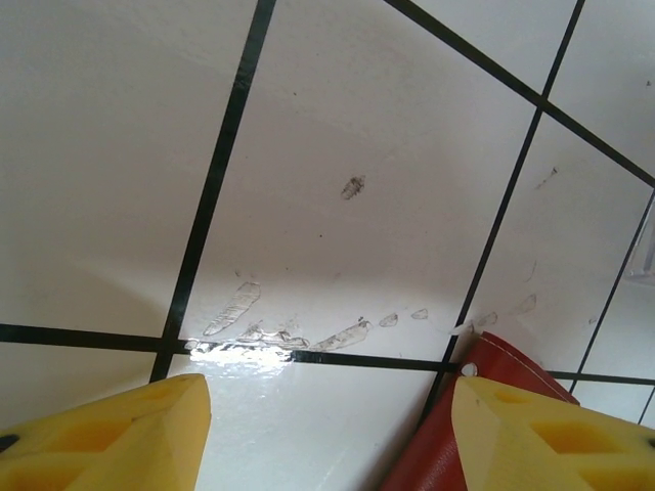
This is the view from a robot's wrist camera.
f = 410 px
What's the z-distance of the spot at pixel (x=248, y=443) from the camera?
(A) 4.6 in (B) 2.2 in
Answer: A
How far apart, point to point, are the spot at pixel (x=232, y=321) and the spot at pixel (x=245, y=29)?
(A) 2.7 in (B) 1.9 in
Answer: A
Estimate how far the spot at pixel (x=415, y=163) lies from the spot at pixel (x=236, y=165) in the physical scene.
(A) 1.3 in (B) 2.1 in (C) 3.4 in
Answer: B
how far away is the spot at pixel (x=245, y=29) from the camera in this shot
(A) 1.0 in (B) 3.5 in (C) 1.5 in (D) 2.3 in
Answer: B
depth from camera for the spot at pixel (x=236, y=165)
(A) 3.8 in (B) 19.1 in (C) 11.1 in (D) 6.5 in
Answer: A
